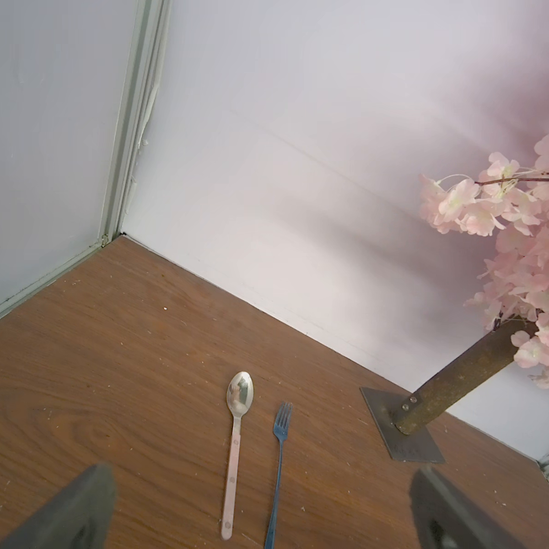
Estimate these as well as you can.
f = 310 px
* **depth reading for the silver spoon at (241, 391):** 19 inches
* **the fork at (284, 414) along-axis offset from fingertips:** 12 inches
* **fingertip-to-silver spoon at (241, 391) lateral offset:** left: 1 inch
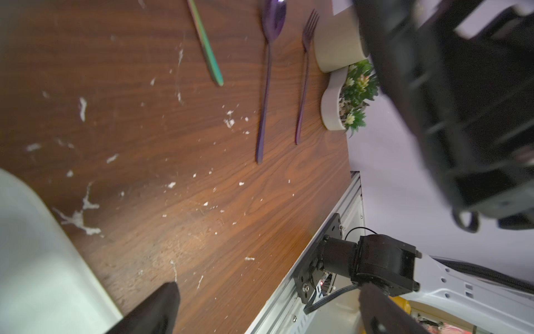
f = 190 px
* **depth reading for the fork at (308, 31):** 13 inches
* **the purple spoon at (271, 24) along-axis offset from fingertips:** 10 inches
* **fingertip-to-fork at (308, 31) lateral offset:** right: 3 inches
